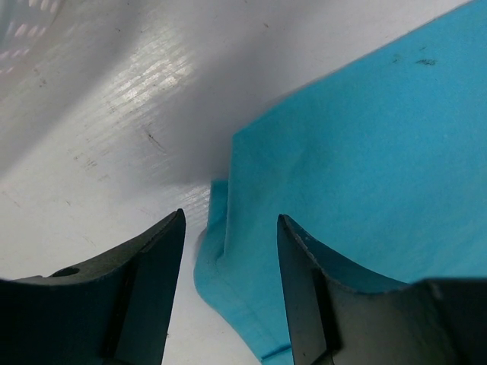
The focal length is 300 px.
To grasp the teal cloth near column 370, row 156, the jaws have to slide right.
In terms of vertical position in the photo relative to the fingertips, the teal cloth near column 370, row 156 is further up.
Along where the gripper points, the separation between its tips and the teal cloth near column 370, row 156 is 0.044 m.
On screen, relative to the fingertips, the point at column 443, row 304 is lower.
